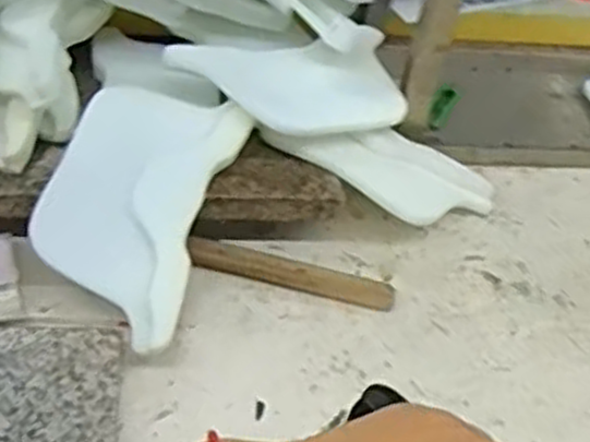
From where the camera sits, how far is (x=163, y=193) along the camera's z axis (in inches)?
24.36

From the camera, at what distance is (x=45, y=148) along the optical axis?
67.6cm

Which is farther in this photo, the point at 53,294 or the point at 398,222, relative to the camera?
the point at 398,222

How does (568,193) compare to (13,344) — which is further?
(568,193)

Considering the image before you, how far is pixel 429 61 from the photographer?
29.11 inches

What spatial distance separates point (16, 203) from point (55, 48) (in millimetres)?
131

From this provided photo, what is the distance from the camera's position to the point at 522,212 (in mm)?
781

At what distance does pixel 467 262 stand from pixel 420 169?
3.43 inches

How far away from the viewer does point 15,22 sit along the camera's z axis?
69.2cm

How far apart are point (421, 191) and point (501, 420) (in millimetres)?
201

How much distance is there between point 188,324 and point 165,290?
0.05 metres

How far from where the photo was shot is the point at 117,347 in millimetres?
587

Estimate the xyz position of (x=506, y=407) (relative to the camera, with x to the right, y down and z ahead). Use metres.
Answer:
(0.148, 0.131, 0.625)

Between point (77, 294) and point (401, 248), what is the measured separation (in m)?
0.27

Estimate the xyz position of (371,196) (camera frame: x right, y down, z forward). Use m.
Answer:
(0.063, -0.021, 0.719)

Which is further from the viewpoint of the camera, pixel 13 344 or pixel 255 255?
pixel 255 255

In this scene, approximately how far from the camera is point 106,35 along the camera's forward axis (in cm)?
80.9

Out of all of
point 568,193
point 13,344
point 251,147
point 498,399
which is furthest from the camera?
point 568,193

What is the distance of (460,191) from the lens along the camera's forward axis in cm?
74.6

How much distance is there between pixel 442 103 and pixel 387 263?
0.821ft

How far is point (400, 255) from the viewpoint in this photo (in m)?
0.72

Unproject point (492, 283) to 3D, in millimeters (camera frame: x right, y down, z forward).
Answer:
(160, 50, 712)

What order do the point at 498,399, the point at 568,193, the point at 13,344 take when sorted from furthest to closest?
1. the point at 568,193
2. the point at 498,399
3. the point at 13,344
